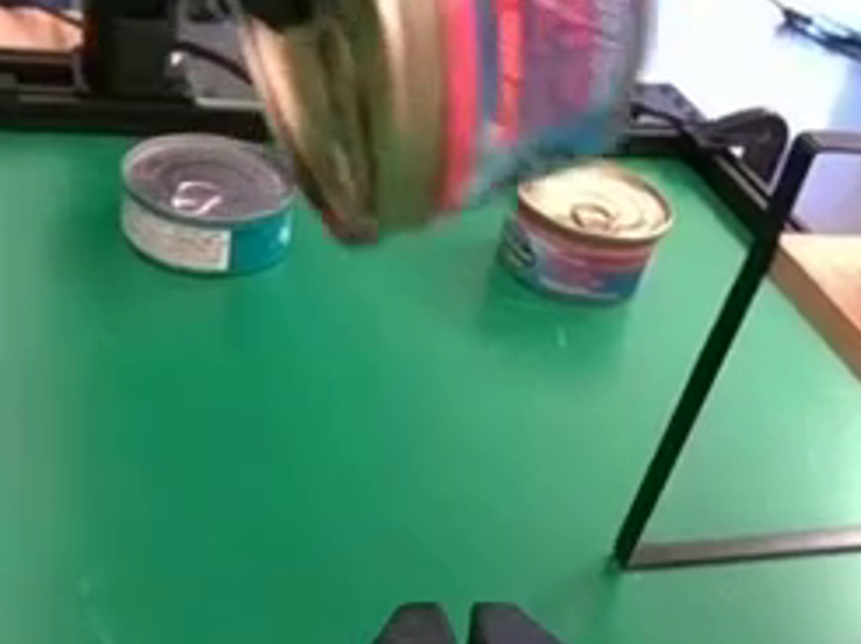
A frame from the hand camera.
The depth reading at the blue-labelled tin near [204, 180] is 559mm.
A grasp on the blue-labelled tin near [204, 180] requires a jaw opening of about 78mm.
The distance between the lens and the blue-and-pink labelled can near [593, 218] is 576mm.
